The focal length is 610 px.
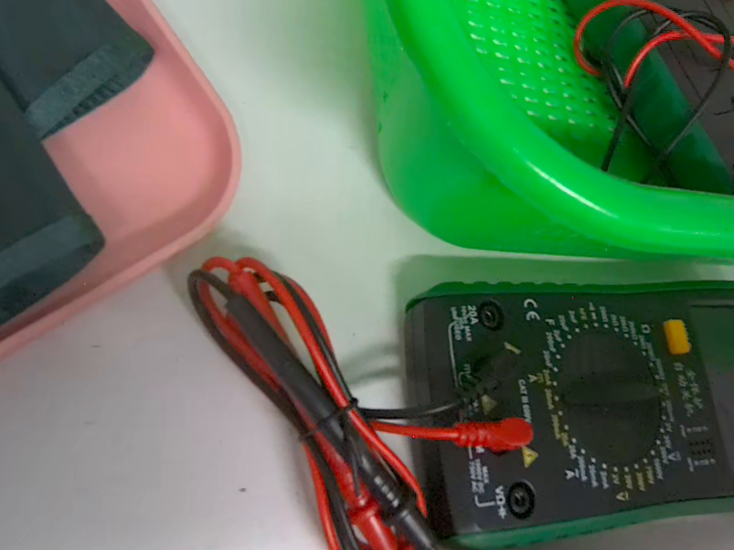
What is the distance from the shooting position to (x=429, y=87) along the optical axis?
0.449 feet

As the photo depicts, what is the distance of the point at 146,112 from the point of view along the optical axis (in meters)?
0.205

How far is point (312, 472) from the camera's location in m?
0.175

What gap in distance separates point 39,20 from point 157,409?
114mm

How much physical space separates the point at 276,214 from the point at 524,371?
97 mm

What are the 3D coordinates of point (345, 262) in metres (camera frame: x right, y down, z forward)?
(-0.007, -0.004, 0.217)

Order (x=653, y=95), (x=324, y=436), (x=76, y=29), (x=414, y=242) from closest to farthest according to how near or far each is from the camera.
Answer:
(x=324, y=436)
(x=76, y=29)
(x=414, y=242)
(x=653, y=95)

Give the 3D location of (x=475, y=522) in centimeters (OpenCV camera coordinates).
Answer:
(3.2, 6.8, 17.6)

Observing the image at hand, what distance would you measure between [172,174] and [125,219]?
2.0 centimetres

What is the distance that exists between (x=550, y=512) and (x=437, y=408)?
5.0 centimetres

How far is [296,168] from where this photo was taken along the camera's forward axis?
223 millimetres

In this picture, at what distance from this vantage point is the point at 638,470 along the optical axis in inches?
7.90

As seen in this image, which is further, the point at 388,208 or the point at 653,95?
the point at 653,95

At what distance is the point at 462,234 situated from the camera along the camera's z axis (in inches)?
8.47

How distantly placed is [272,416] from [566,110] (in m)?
0.182

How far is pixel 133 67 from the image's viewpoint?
20.1 cm

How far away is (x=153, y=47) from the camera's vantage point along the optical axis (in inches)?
8.24

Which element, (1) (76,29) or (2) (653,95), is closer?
(1) (76,29)

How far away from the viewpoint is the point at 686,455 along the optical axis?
0.689 feet

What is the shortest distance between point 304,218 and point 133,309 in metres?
0.062

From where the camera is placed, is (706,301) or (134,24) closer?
(134,24)

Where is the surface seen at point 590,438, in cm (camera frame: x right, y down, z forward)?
(7.5, 5.1, 19.8)

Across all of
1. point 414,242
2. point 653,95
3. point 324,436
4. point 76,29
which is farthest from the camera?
point 653,95
